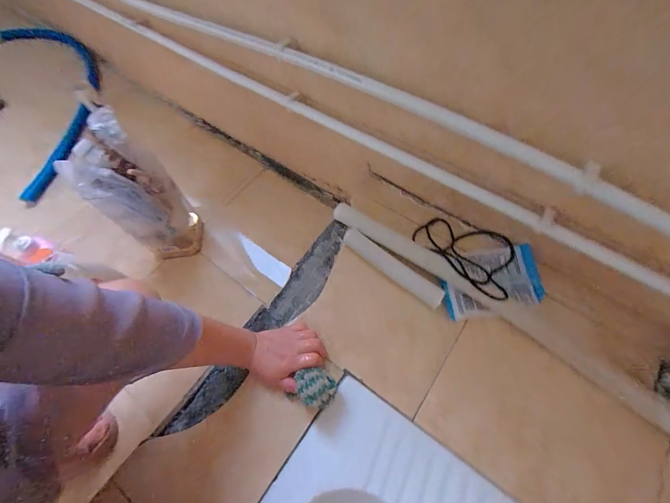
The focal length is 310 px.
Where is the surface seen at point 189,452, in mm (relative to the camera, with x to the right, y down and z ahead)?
(-206, 285, 445)

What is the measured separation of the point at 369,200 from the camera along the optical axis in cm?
62.0

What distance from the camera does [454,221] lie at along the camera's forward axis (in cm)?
60.1

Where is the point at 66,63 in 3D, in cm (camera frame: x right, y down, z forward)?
(-98.5, -69.1, 114.9)

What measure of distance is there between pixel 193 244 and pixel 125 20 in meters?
0.57

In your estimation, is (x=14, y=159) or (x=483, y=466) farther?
(x=14, y=159)

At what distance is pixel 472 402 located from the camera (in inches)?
17.93

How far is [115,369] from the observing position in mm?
306

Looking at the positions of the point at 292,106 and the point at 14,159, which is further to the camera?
the point at 14,159

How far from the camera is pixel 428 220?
0.60 meters

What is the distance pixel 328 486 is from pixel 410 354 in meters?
0.21

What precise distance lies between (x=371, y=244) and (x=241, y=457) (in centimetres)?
38.4

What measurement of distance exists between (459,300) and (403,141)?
283 mm

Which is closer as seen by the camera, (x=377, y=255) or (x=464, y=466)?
(x=464, y=466)

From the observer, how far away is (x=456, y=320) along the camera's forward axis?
505 mm

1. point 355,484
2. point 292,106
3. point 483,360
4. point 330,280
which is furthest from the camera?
point 292,106

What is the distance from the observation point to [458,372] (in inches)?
18.63

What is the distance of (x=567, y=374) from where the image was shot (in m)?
0.46

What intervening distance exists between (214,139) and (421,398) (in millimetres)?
918

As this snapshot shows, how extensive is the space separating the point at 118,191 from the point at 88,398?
36.8 cm

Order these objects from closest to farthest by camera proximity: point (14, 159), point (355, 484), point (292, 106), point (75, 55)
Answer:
point (355, 484) < point (292, 106) < point (14, 159) < point (75, 55)

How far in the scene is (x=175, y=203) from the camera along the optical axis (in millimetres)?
638

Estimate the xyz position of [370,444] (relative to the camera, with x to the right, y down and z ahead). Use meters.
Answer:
(0.049, 0.270, 0.439)
